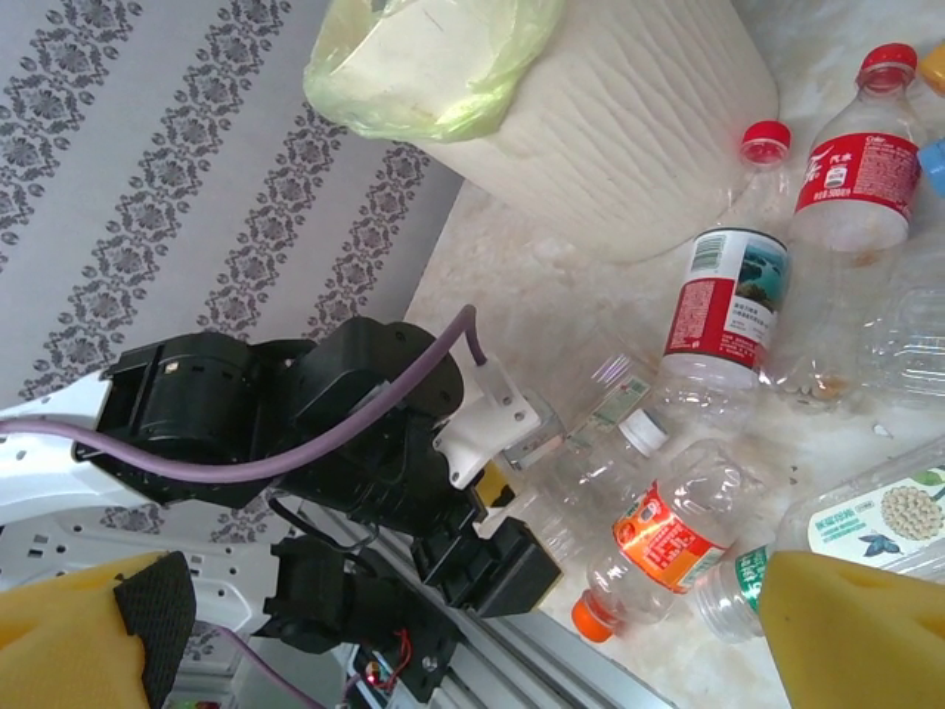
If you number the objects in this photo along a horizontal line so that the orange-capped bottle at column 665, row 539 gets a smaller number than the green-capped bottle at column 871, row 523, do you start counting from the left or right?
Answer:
Left
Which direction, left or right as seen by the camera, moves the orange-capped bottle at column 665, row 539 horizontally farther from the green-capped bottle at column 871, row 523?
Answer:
Left
